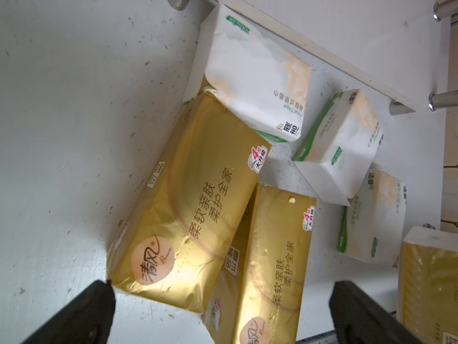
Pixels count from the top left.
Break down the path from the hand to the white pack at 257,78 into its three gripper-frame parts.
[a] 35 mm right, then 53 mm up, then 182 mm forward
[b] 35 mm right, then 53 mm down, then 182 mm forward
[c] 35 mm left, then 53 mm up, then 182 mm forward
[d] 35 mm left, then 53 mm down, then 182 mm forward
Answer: a
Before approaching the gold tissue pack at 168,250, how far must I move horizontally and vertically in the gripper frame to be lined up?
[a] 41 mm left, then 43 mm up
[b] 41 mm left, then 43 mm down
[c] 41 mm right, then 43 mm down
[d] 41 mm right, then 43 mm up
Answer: b
